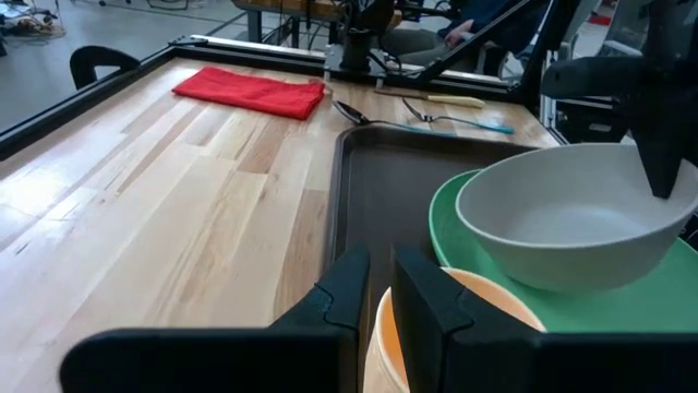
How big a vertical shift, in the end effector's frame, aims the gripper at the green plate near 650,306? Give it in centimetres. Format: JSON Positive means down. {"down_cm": 13.6}
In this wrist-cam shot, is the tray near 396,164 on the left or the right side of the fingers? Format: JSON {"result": "right"}
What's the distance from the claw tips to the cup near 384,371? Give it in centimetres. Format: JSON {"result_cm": 7.3}
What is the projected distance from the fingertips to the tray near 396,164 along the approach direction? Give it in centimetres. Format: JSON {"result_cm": 37.2}
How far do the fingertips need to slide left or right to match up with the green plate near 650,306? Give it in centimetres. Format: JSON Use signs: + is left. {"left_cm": -25.1}
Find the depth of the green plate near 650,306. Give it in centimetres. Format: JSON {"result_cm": 30.5}
